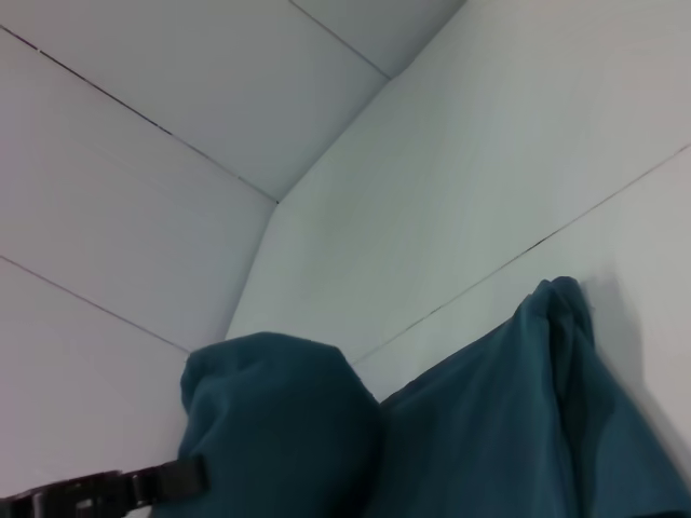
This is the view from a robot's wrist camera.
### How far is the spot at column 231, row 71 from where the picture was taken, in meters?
1.096

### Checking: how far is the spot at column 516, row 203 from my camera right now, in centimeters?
52.1

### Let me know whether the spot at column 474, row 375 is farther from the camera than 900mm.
No.

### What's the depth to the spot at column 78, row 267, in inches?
40.5

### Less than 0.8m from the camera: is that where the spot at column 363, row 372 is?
Yes.

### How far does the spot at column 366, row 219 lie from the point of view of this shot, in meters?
0.814

